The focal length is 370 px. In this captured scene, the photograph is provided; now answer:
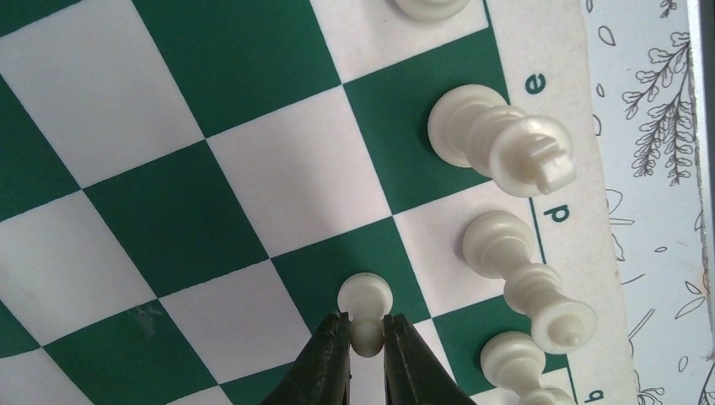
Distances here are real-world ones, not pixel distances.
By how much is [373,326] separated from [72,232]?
3.41 inches

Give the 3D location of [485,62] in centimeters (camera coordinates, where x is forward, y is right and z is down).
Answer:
(8.7, 3.0, -3.3)

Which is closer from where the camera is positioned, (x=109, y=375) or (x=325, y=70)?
(x=325, y=70)

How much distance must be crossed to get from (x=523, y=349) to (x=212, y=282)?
0.314 feet

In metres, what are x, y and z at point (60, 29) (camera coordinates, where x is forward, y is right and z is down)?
(0.082, -0.068, -0.039)

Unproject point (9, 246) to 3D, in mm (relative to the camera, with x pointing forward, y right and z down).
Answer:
(101, -97, 13)

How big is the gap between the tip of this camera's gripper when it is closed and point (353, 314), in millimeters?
12

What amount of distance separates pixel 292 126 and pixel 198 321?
0.07 meters

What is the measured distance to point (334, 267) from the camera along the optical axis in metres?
0.11

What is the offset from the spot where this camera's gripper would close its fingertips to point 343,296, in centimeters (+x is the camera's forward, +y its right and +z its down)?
(1.2, -0.6, -0.7)

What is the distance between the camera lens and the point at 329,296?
109 mm

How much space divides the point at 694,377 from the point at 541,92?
0.398ft

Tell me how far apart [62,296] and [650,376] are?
0.637 ft

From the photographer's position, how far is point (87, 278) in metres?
0.10

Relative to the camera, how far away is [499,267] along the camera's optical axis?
0.09m

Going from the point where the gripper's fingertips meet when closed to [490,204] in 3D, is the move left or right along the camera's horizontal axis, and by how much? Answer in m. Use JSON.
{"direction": "right", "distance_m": 0.034}

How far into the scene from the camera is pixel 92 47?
8.4 centimetres

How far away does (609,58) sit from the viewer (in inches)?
3.51

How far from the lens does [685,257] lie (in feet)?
0.36

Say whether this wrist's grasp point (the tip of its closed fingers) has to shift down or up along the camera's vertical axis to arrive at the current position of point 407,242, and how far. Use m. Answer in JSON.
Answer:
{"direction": "up", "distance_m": 0.023}

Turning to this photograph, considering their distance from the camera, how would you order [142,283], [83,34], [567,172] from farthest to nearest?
[142,283] > [83,34] > [567,172]

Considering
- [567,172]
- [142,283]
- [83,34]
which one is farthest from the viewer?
[142,283]

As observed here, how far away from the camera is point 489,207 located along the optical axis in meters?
0.10

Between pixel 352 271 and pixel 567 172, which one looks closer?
pixel 567 172

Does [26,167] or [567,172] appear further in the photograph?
[26,167]

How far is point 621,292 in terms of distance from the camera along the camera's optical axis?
0.11m

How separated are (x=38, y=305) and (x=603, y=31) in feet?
0.56
